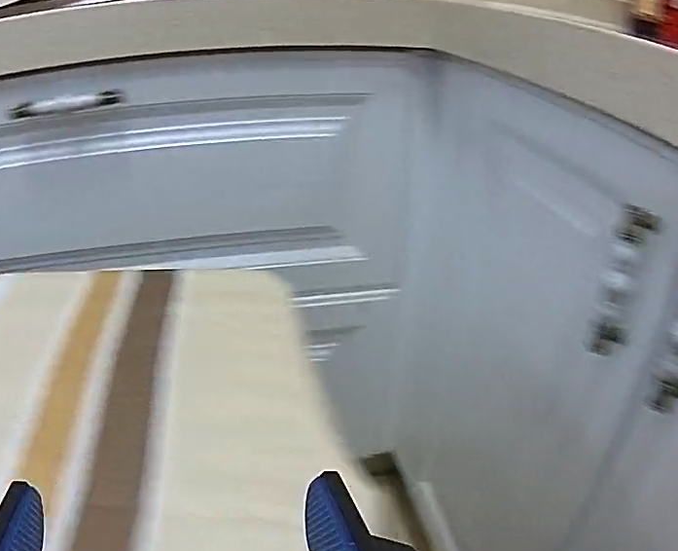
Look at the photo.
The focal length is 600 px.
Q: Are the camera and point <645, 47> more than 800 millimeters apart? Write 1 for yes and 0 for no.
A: 0
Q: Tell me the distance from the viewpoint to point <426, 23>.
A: 633 millimeters.
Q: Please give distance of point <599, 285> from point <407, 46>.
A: 341 millimeters.
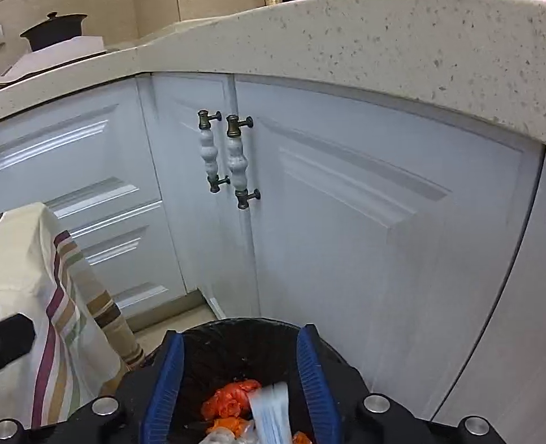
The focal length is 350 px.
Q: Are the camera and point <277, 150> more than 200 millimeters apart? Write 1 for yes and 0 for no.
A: 1
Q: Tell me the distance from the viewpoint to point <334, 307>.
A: 362 millimeters.
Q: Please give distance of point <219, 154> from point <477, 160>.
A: 361 millimeters.
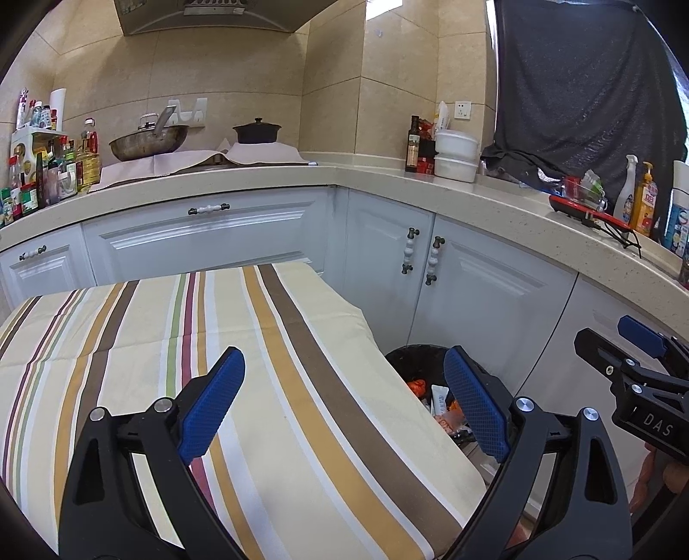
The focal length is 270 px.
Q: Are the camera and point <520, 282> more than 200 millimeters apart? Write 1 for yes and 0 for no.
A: 1
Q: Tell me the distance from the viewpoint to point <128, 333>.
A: 280 millimeters.
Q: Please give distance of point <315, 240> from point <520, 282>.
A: 655 millimeters.
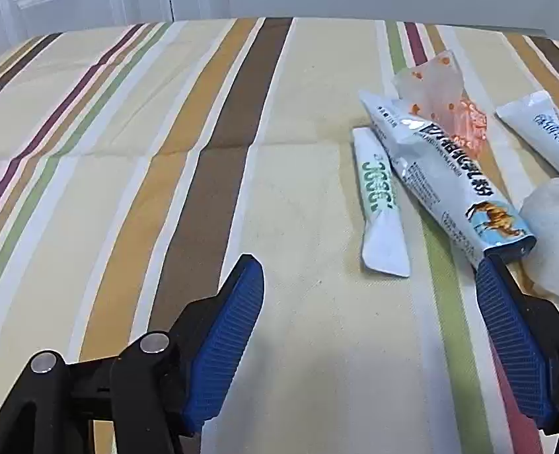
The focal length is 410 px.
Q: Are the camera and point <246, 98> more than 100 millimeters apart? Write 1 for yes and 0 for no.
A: 1
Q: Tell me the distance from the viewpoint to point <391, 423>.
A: 137 millimeters.
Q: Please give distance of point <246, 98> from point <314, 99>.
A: 50 millimeters.
